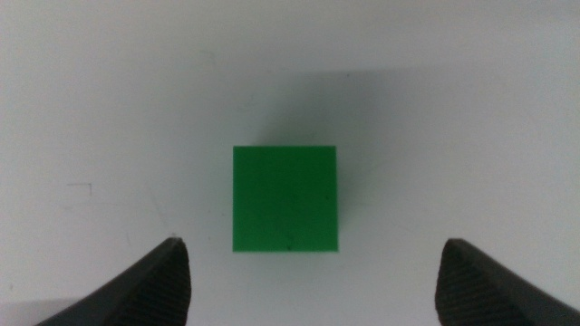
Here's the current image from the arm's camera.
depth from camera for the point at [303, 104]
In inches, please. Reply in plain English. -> The point at [303, 104] sits about 9.5 inches away.
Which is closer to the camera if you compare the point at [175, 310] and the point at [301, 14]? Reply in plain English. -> Closer: the point at [175, 310]
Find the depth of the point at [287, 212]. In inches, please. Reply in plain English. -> Around 7.4 inches.
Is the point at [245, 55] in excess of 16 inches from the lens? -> no
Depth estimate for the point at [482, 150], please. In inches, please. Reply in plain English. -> The point at [482, 150] sits about 9.4 inches away.
